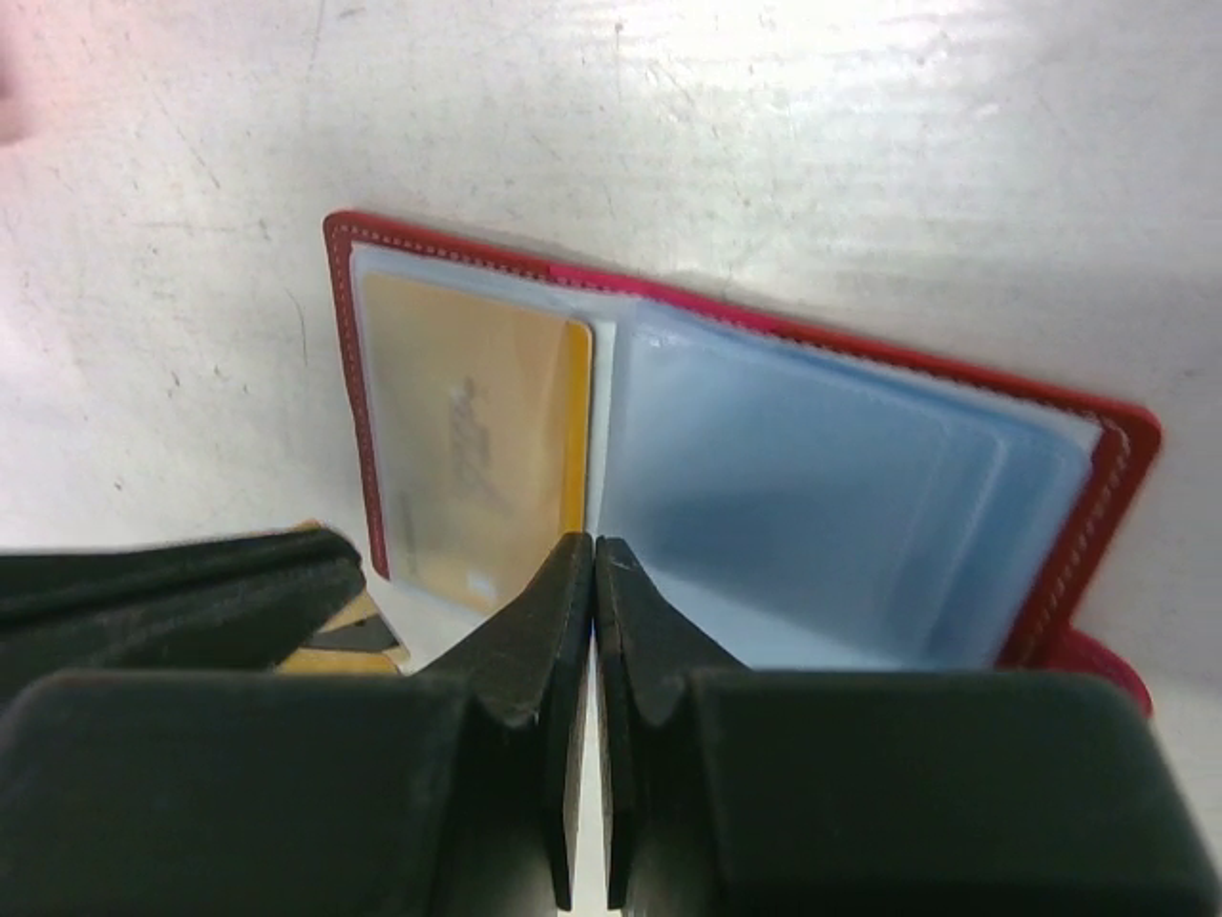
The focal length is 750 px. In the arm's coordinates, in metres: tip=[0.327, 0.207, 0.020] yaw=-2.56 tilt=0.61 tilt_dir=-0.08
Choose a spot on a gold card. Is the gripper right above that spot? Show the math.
Gold card: at (478, 383)
Going straight down, the gripper lands at: (613, 527)
Offset right in the picture ≈ -0.032 m
Offset up in the picture ≈ 0.027 m
Picture right, in the arm's axes = (cos(yaw), sin(yaw)) = (cos(-2.56), sin(-2.56)) = (-0.836, -0.549)
Picture up, in the arm's axes = (-sin(yaw), cos(yaw)) = (0.549, -0.836)
Move = offset right · picture right + offset up · picture up = -0.032 · (-0.836, -0.549) + 0.027 · (0.549, -0.836) = (0.042, -0.005) m
New position = tip + move = (0.327, 0.207) + (0.042, -0.005) = (0.369, 0.202) m
Length of the move = √(0.042² + (-0.005)²) = 0.042 m
Lined up (within 0.02 m)? 0.042 ≥ 0.02, so no
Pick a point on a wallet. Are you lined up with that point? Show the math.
Wallet: at (846, 501)
Going straight down, the gripper lands at: (613, 527)
Offset right in the picture ≈ 0.045 m
Offset up in the picture ≈ 0.021 m
Picture right, in the arm's axes = (cos(yaw), sin(yaw)) = (cos(-2.56), sin(-2.56)) = (-0.836, -0.549)
Picture up, in the arm's axes = (-sin(yaw), cos(yaw)) = (0.549, -0.836)
Move = offset right · picture right + offset up · picture up = 0.045 · (-0.836, -0.549) + 0.021 · (0.549, -0.836) = (-0.026, -0.042) m
New position = tip + move = (0.327, 0.207) + (-0.026, -0.042) = (0.301, 0.165) m
Length of the move = √((-0.026)² + (-0.042)²) = 0.049 m
Lined up (within 0.02 m)? 0.049 ≥ 0.02, so no
